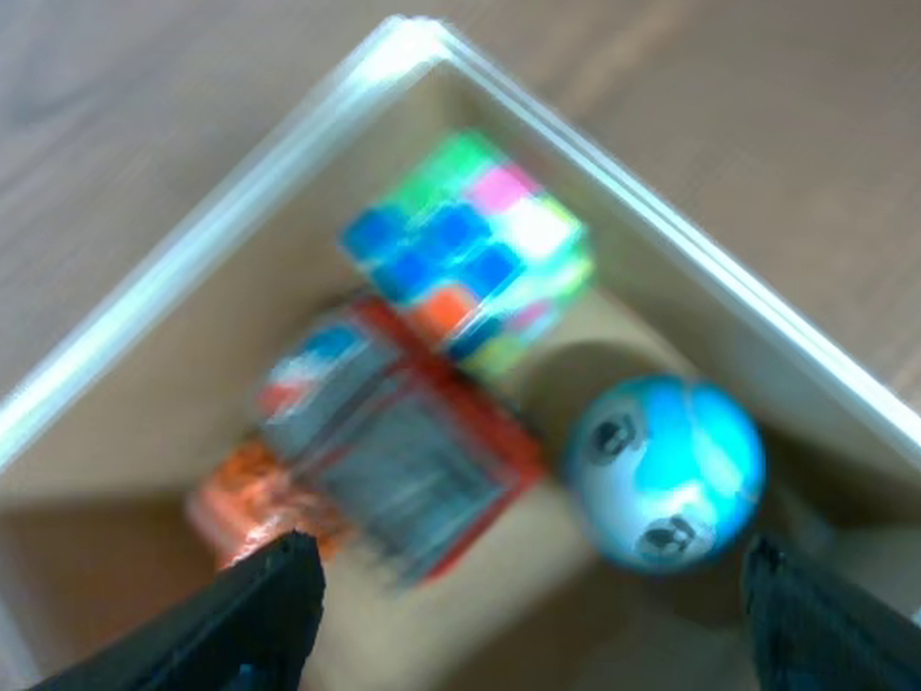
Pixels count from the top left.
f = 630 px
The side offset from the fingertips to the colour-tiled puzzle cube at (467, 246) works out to 1.6 cm to the left.
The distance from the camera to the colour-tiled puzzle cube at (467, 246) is 18.0 cm.
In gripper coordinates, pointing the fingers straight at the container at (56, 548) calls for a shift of 13.3 cm to the left and 5.7 cm down.
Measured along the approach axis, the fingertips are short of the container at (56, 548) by 6.2 cm.
